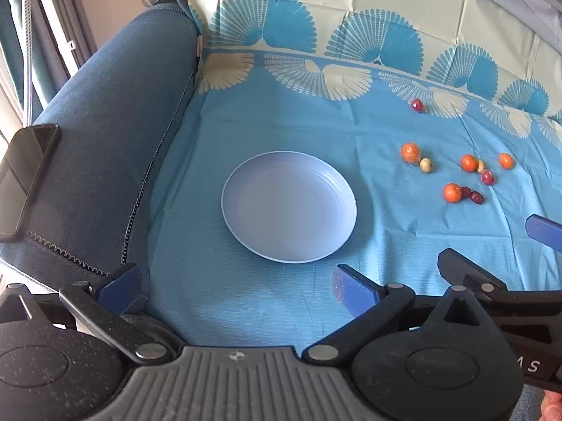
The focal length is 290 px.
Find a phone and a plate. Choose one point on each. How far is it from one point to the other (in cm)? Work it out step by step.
Phone: at (4, 210), depth ~ 24.1 cm
Plate: at (287, 205), depth ~ 43.6 cm
Offset in the image plane ~ 32.7 cm
Depth offset = 43.6 - 24.1 = 19.5 cm
Distance = sqrt(offset in the image plane**2 + depth offset**2) = sqrt(32.7**2 + 19.5**2) = 38.1 cm
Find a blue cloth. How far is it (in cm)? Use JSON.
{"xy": [218, 293], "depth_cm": 36.2}
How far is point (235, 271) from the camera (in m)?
0.379
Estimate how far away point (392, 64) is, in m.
0.637
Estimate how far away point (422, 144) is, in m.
0.514
